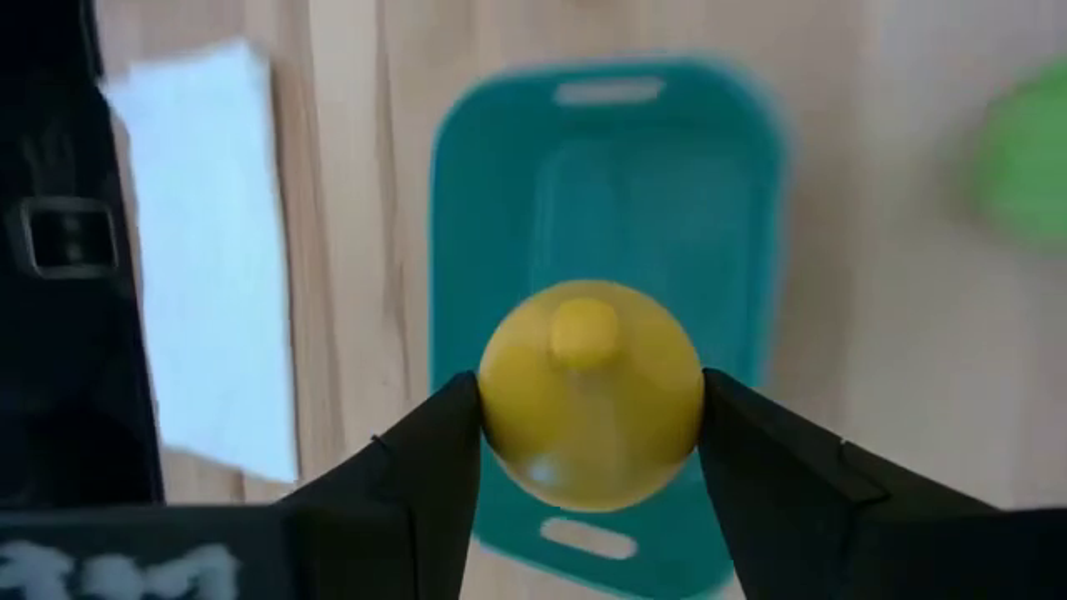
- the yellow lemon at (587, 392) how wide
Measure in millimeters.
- Looks like 39 mm.
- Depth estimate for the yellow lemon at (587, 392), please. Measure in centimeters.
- It's about 8.8 cm away.
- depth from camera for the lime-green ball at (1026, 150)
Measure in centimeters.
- It's about 12.7 cm away.
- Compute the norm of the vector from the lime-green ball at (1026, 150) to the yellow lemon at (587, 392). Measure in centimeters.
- That's roughly 12.5 cm.
